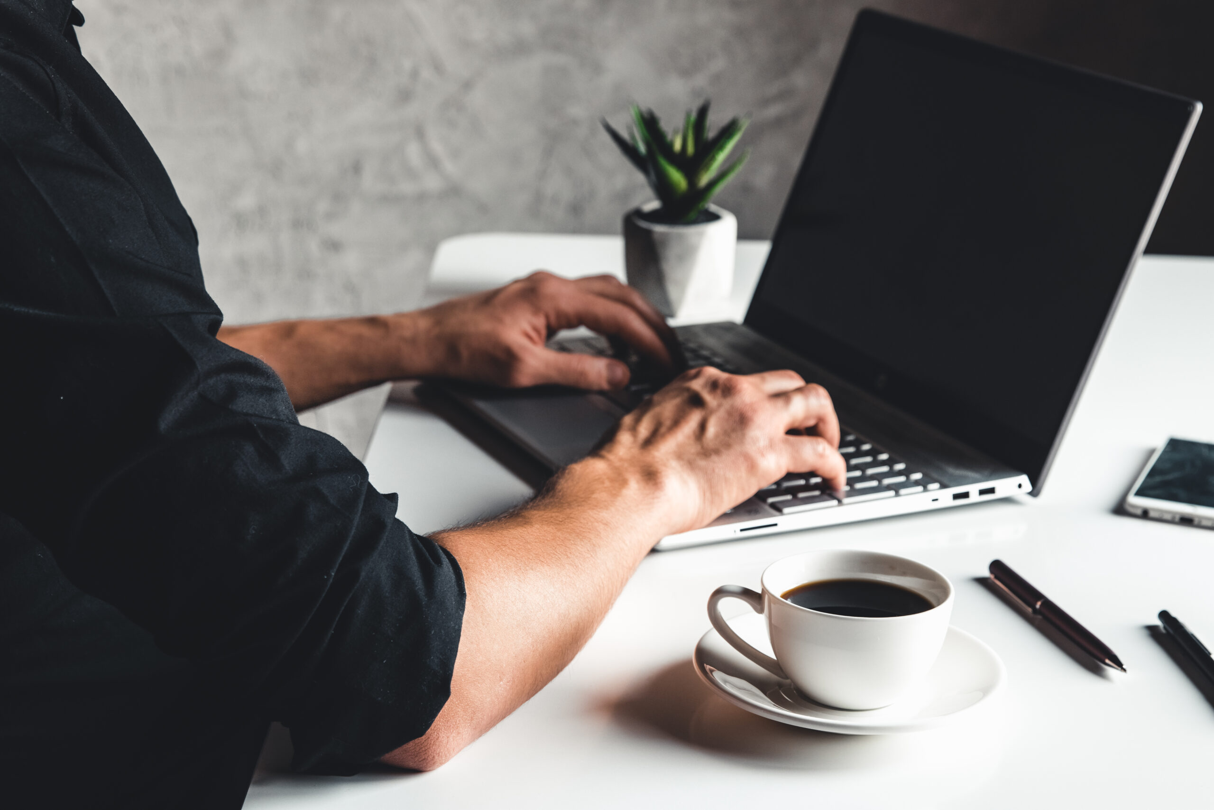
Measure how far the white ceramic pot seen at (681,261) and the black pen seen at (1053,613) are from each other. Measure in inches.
21.9 inches.
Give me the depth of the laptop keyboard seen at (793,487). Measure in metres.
0.985 metres.
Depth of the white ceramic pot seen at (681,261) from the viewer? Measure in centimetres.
133.7 centimetres.
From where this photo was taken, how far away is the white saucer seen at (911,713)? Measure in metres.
0.768 metres.
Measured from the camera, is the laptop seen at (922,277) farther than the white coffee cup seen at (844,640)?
Yes.
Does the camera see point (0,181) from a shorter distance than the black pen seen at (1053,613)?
Yes.
